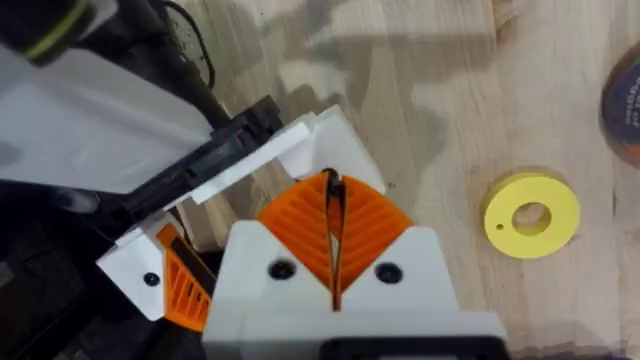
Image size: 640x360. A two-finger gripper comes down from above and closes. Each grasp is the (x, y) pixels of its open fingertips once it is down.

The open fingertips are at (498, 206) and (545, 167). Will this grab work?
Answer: No

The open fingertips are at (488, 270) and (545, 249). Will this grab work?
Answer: No

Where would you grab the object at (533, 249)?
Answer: [[482, 246], [523, 214]]

